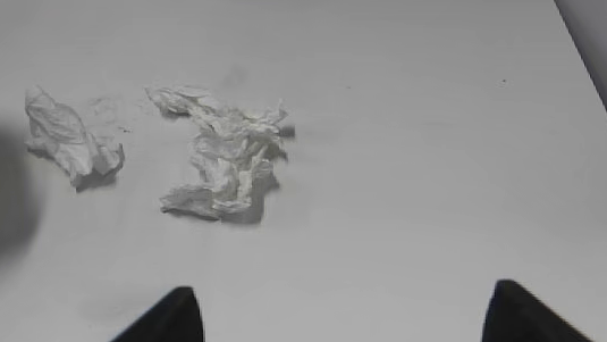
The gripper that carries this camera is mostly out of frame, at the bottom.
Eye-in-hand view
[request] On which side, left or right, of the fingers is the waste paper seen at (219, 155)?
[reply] left
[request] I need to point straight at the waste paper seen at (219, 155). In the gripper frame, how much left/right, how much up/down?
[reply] left 8.5 cm, down 5.2 cm
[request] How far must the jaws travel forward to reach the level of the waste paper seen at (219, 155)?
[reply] 27.7 cm
